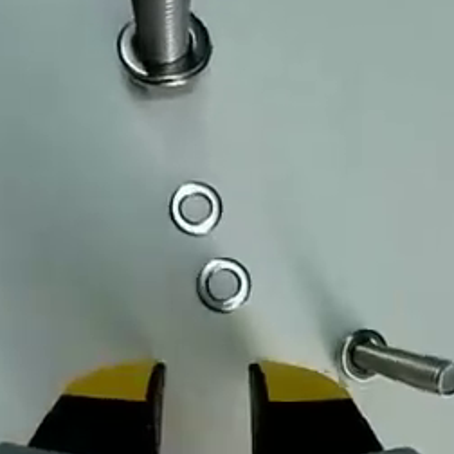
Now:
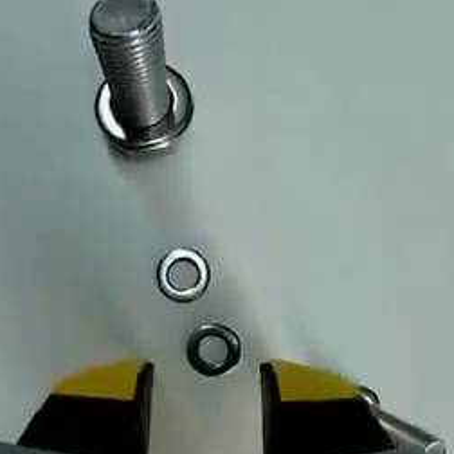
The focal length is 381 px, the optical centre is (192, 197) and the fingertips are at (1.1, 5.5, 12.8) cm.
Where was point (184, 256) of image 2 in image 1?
[197, 191]
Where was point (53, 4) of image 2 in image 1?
out of view
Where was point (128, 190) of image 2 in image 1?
[146, 124]
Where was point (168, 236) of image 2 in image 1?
[182, 171]
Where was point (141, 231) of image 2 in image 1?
[156, 165]
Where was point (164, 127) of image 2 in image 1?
[184, 64]
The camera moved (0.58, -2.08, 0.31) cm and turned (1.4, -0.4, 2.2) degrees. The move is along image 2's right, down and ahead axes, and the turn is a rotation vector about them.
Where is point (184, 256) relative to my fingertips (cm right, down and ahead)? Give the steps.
Match in image 1: (197, 191)
Lens distortion: small
With the camera's turn undone = (197, 191) rotated by (-1.4, 0.4, -2.2) degrees = (200, 200)
Parallax in y = 200 - 256 = -56 px
Pixels from centre = 200 - 197 = 3 px
Depth = (focal length * move down - pixels from centre * move ahead) / parallax = (381 * (-2.08) - 3 * 0.31) / (-56) = (-792.48 - 0.93) / (-56) = -793.41 / (-56) = 14.2 cm
Right of the camera = (x - centre x) * depth / focal length = (184 - 192) * 14.2 / 381 = -0.3 cm
Down from the camera = (y - centre y) * depth / focal length = (256 - 197) * 14.2 / 381 = 2.2 cm
From the fingertips = (right, down, depth) - fingertips = (-0.3, 2.2, 14.2) - (1.1, 5.5, 12.8) = (-1.4, -3.3, 1.4) cm
Between the fingers? no
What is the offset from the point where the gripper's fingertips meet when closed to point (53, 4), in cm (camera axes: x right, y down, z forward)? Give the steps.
Match in image 1: out of view, so can't triangulate
Depth ~ 17.3 cm
Right of the camera ~ -7.4 cm
Down from the camera ~ -10.2 cm
From the fingertips = (right, down, depth) - fingertips = (-7.4, -10.2, 17.3) - (1.1, 5.5, 12.8) = (-8.5, -15.7, 4.5) cm
Between the fingers? no
